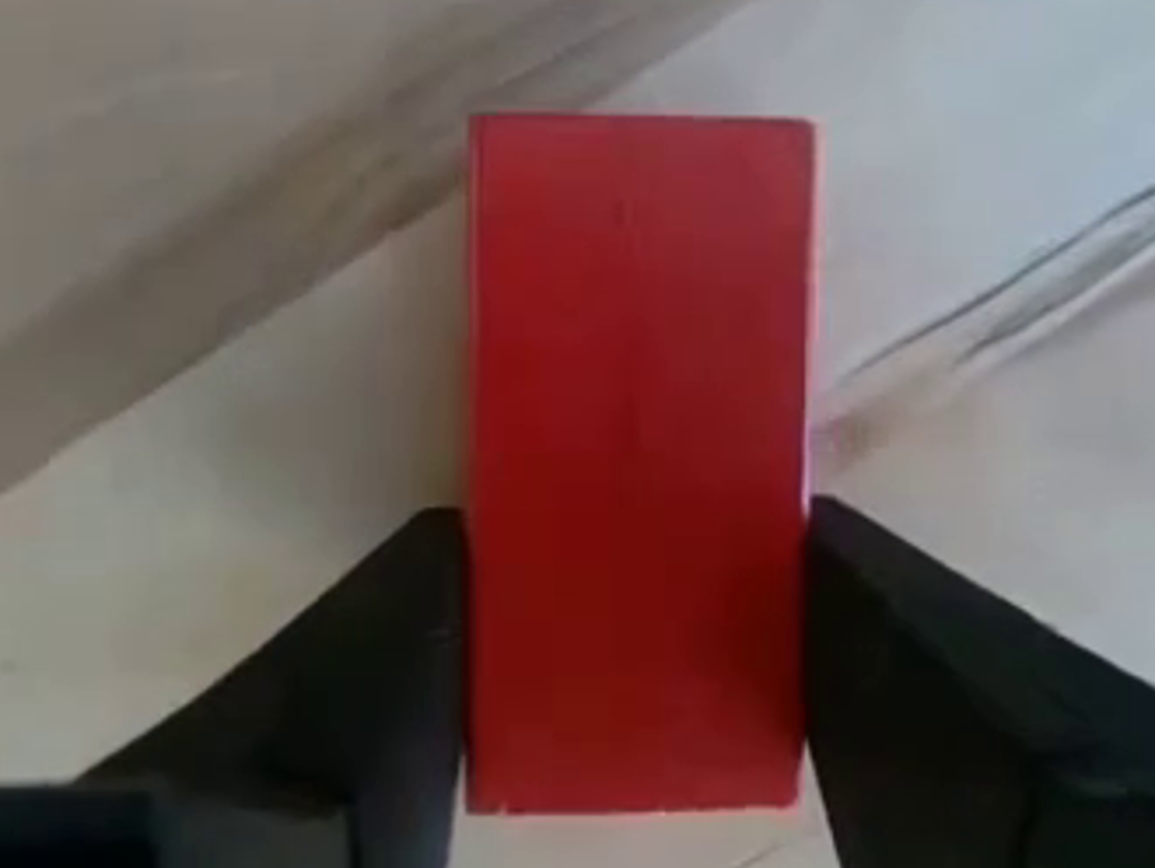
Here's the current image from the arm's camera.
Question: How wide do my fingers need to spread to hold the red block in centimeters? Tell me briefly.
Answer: 2.7 centimetres, roughly.

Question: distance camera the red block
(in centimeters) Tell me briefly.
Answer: Somewhere near 9.1 centimetres.

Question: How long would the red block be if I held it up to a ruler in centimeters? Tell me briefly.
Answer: About 5.7 centimetres, I think.

